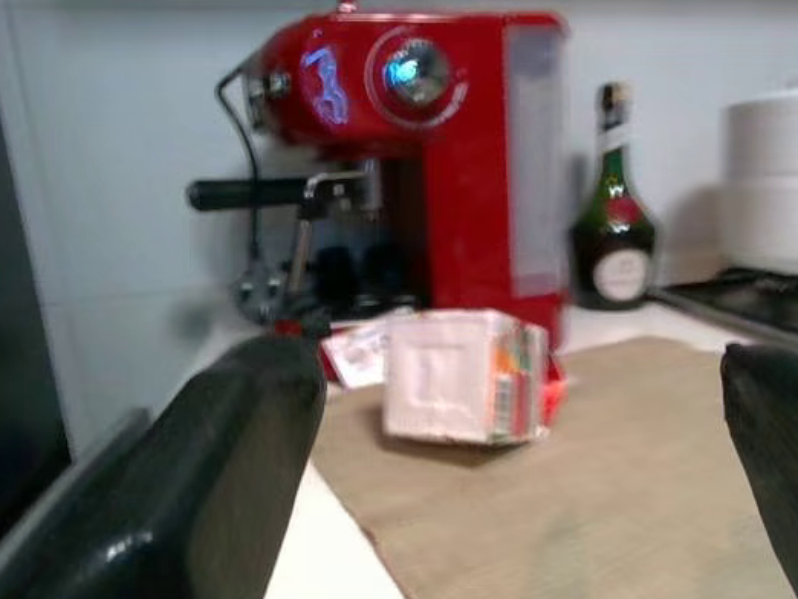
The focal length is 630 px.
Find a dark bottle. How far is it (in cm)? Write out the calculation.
Position in the image: (612, 237)
Opposite edges: (613, 84), (613, 309)
Span in pixels = 309 - 84 = 225 px
Real span ≈ 23.6 cm
Depth = focal length * real span / span in pixels = 630 * 23.6 / 225 = 66.1 cm
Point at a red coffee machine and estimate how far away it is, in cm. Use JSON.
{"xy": [431, 110], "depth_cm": 47.1}
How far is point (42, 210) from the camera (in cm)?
60.6
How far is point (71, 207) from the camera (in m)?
0.61
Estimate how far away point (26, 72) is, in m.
0.59
